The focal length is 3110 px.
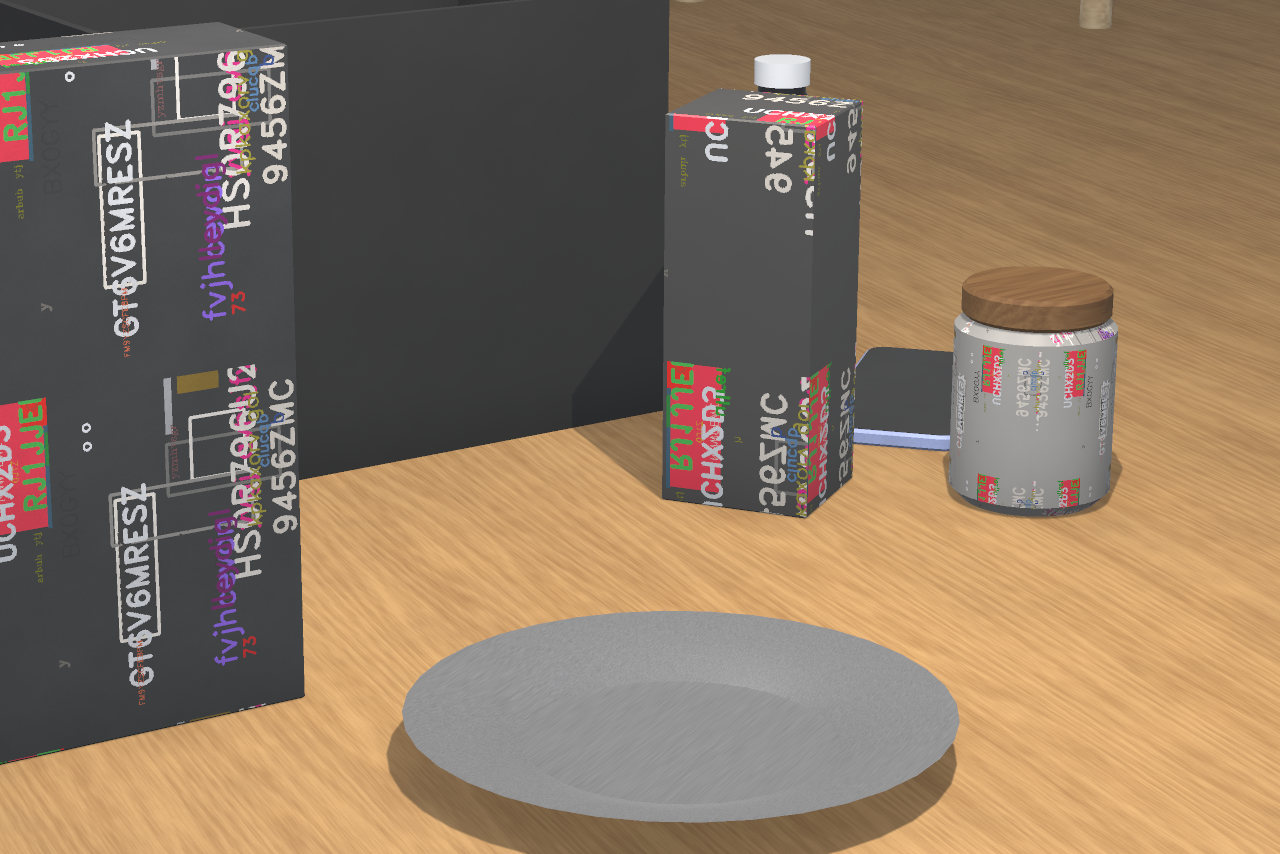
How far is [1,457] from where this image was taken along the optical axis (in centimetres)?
113.1

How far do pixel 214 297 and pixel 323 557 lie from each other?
250 mm

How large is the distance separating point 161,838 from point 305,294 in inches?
16.72

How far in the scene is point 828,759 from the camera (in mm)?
1162

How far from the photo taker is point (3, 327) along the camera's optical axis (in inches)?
44.02

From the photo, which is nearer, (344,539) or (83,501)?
(83,501)

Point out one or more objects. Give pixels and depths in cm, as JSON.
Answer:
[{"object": "plate", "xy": [680, 716], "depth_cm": 120.2}]

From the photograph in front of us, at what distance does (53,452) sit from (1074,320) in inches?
19.79

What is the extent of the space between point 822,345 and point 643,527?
0.118 m

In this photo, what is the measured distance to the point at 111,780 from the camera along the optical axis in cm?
114.9

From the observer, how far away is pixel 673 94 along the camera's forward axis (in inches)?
95.85

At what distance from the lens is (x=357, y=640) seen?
1289 mm

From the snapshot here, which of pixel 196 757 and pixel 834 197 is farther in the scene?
pixel 834 197

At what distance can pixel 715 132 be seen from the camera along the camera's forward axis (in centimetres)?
140.8

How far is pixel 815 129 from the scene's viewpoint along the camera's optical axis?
1.389 meters

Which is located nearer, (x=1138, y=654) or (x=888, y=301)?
(x=1138, y=654)

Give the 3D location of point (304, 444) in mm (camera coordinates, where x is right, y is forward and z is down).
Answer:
(-161, 1491, 8)

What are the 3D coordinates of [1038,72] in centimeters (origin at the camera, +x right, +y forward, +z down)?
(32.5, 253.5, -28.9)
